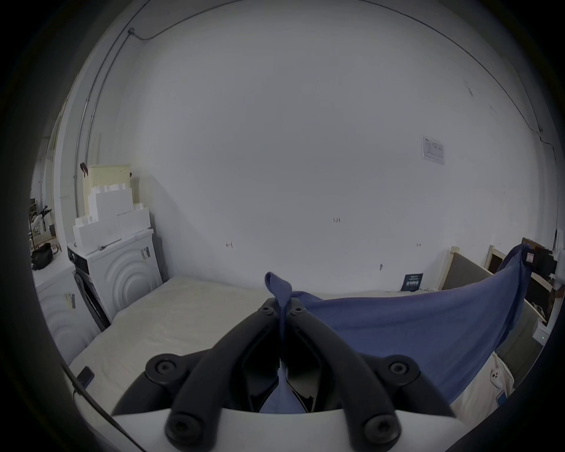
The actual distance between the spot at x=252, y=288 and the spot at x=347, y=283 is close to 24.2 inches.
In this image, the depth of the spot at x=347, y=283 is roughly 38.5 inches.
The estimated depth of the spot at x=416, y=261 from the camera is 35.0 inches.
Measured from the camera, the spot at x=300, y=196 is 35.5 inches away.
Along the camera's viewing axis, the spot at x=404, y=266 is 35.7 inches out.
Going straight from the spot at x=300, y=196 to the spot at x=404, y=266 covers 33.1 inches.
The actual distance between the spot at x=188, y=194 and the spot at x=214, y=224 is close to 11.1 inches.
